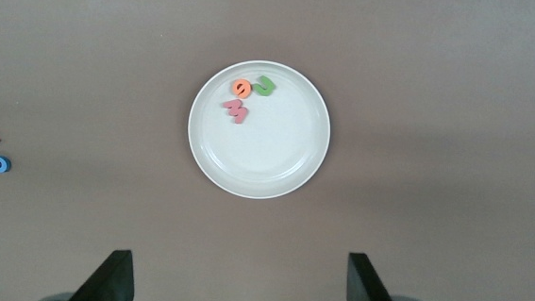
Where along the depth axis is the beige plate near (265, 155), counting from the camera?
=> Roughly 541 millimeters
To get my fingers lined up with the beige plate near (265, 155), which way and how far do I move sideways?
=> Right: 11 millimeters
